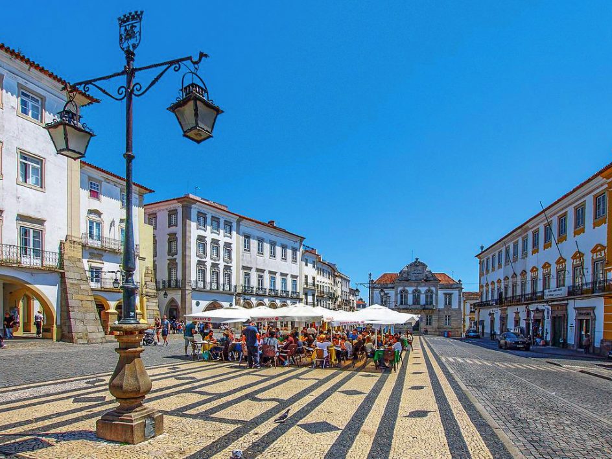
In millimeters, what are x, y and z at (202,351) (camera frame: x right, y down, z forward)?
(-3867, 4536, 15233)

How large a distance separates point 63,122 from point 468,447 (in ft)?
23.3

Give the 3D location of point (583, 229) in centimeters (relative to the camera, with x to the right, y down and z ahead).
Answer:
(1901, 2, 2866)

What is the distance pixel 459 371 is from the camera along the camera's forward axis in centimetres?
1407

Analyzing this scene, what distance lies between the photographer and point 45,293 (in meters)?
19.3

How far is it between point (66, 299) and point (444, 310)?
59.6 meters

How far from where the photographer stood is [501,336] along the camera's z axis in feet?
104

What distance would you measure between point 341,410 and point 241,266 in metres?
36.4

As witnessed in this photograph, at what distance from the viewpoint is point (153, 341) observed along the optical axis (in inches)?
812

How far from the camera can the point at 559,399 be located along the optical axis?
377 inches

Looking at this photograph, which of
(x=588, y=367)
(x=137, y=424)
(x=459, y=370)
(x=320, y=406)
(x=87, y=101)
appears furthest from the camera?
(x=87, y=101)

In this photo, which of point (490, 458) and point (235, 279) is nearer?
point (490, 458)

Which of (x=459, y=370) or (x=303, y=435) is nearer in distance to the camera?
(x=303, y=435)

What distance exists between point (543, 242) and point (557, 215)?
3.68 m

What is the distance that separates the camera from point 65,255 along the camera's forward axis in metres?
20.6

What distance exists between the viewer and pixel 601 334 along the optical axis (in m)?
24.8

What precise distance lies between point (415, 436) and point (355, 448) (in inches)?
45.1

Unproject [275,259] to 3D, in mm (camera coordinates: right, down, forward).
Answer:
(-3652, 3622, 49234)

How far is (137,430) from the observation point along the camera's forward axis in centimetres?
514

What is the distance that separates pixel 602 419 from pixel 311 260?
5260 cm

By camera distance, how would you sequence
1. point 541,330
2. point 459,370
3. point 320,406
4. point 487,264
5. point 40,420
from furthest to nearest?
1. point 487,264
2. point 541,330
3. point 459,370
4. point 320,406
5. point 40,420

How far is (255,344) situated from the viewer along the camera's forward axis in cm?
1323

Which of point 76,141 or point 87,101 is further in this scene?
point 87,101
